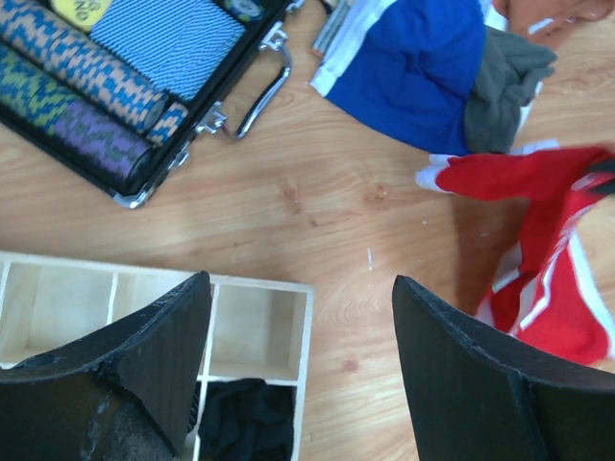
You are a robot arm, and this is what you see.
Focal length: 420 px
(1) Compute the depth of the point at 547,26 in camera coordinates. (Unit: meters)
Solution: 0.452
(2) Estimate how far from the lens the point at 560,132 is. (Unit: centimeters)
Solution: 47.4
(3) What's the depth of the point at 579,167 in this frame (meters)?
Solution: 0.236
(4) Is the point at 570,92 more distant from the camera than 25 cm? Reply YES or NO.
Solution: YES
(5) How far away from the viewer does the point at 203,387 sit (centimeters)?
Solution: 31.5
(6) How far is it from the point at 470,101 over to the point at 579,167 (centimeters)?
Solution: 20.0
